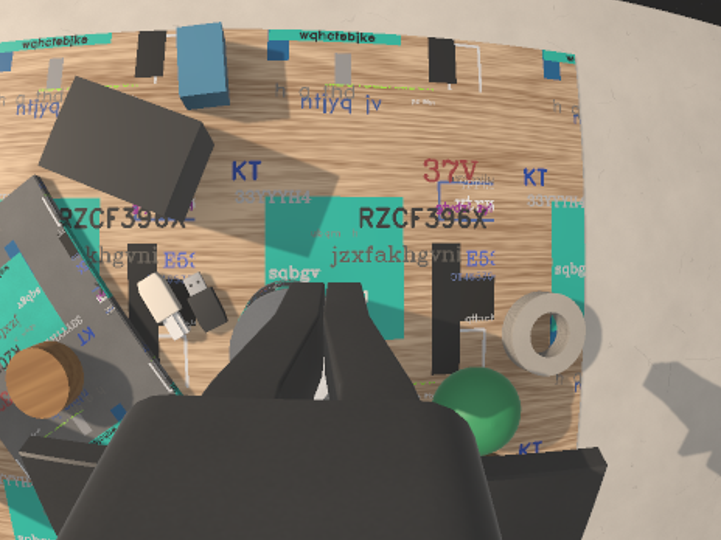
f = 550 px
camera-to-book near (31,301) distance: 32.2 centimetres
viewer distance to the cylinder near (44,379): 29.8 centimetres
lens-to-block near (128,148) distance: 27.7 centimetres
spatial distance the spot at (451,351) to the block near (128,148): 24.6 centimetres
